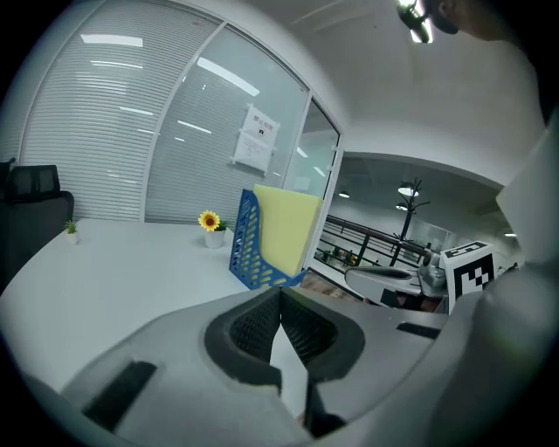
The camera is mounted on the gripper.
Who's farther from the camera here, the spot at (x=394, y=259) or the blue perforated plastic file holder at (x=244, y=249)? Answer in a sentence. Comparing the blue perforated plastic file holder at (x=244, y=249) and the spot at (x=394, y=259), the more distant object is the spot at (x=394, y=259).
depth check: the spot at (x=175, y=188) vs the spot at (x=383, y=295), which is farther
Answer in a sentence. Of the spot at (x=175, y=188) and the spot at (x=383, y=295), the more distant from the viewpoint is the spot at (x=175, y=188).
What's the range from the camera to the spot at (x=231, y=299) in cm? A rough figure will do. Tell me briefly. The camera is separated from the spot at (x=231, y=299) by 8cm.
